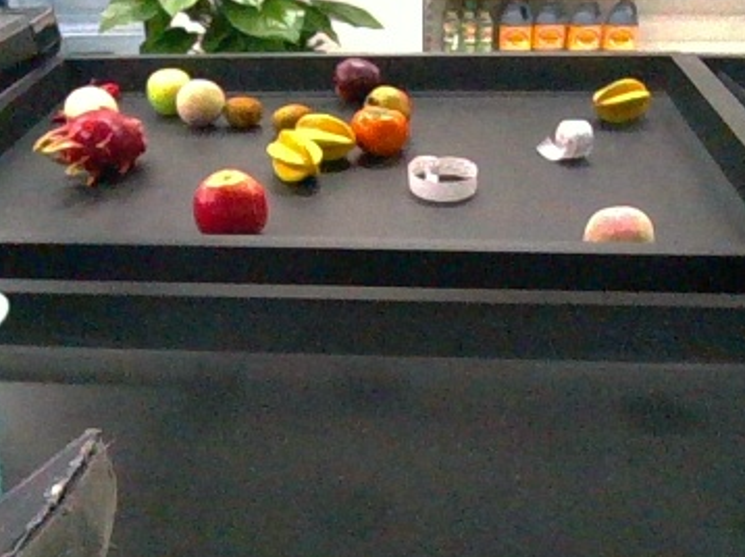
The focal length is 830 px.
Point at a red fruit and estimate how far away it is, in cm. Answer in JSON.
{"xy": [103, 142], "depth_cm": 120.9}
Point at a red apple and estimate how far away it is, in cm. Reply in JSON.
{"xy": [232, 198], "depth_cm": 102.3}
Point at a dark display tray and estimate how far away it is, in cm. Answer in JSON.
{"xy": [421, 520], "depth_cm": 65.6}
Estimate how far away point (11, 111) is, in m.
1.348
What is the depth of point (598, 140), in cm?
129.1
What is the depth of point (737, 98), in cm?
127.6
